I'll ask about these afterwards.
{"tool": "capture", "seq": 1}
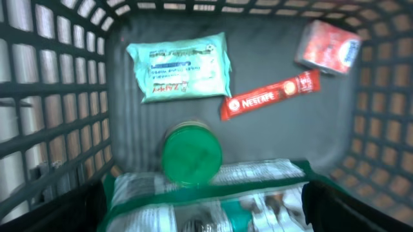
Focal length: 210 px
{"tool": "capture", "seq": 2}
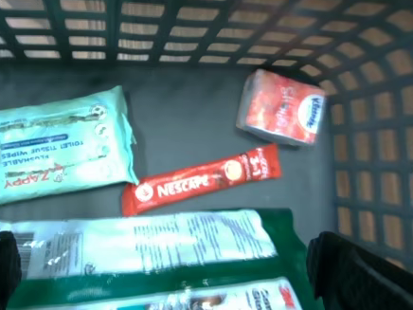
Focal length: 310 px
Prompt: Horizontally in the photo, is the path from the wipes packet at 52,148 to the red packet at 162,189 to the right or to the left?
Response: right

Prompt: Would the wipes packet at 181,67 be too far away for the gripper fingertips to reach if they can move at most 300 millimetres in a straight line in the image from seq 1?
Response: nope

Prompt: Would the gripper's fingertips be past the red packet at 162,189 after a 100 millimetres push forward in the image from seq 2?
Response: nope

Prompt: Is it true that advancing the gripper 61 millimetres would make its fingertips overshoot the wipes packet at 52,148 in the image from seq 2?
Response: nope

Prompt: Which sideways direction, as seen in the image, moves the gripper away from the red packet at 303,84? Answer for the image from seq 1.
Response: left

